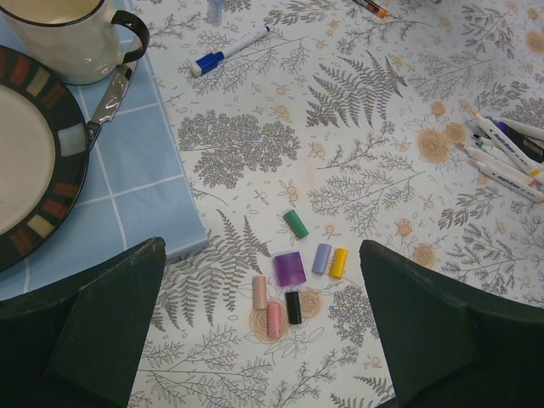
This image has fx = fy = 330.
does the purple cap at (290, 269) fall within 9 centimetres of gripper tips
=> no
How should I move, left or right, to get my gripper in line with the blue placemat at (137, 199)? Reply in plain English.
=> In this image, the blue placemat at (137, 199) sits on the gripper's left.
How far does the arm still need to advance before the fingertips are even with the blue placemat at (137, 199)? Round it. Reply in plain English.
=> The gripper's remaining advance to be level with the blue placemat at (137, 199) is 13 centimetres.
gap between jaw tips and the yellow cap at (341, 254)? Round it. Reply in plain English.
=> The separation between the fingertips and the yellow cap at (341, 254) measures 21 centimetres.
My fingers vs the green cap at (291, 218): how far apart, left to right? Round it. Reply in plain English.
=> To line the gripper up with the green cap at (291, 218), it needs to move 3 centimetres to the right.
